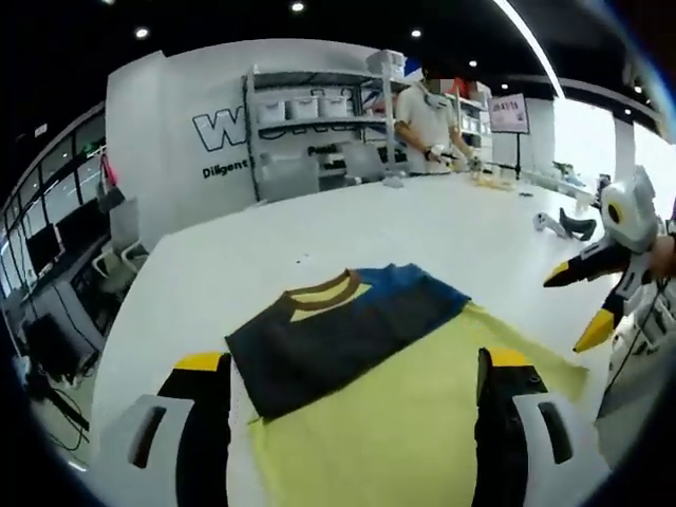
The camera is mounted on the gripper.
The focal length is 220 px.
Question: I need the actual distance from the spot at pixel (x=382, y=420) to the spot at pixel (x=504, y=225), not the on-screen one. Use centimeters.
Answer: approx. 66cm

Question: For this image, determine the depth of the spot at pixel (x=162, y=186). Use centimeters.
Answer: approx. 174cm

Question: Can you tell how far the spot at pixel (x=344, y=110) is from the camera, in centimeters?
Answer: approx. 202cm

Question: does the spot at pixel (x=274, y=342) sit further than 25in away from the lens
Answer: no

